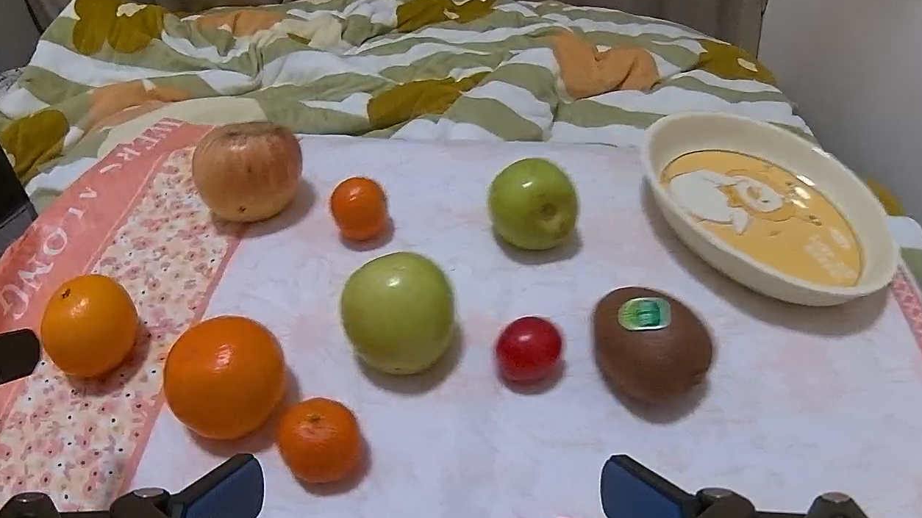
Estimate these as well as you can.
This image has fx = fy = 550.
1. An arm moving in from the image's left side grabs the first object it reaches horizontally. Which is it, the small orange at (91, 320) or the tangerine at (320, 443)?
The small orange
2. With pixel rows counted downward from the top edge, which has the larger row number, the tangerine at (320, 443) or the small orange at (91, 320)?
The tangerine
3. Sweeping your gaze up the frame from its lower edge, which would you notice first, the small orange at (91, 320) or the tangerine at (320, 443)?
The tangerine
4. If a tape measure were stretched from the tangerine at (320, 443) to the small orange at (91, 320), which way would it unroll in the image, right or left?
Left
